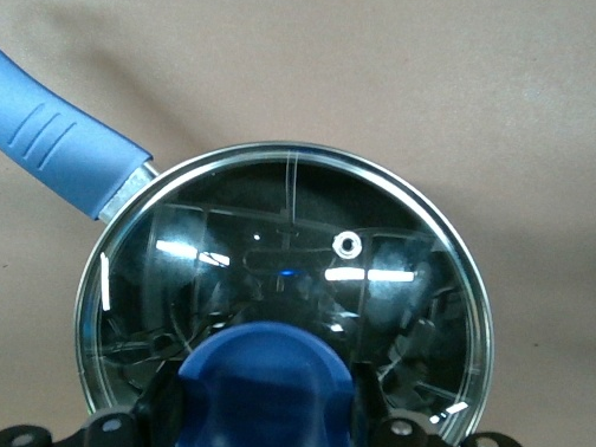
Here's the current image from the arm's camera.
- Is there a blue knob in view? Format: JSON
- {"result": true}
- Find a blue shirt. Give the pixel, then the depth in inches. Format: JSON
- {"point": null, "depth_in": null}
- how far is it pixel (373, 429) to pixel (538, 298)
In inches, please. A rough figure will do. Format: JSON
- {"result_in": 8}
